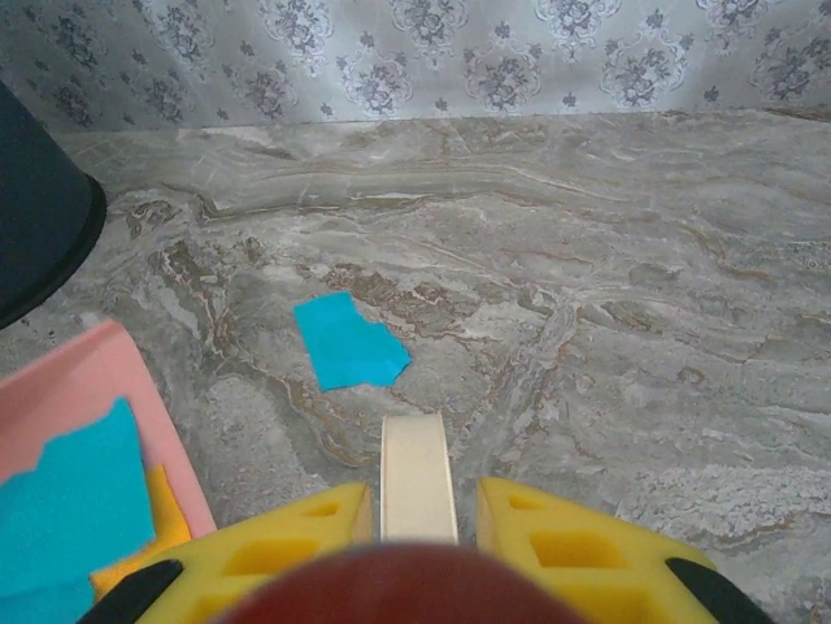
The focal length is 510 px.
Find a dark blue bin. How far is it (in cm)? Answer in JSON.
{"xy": [39, 220], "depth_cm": 41.4}
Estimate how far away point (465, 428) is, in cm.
30.4
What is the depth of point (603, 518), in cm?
7.4
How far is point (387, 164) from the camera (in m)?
0.460
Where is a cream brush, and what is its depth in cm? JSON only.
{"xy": [418, 475], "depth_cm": 16.2}
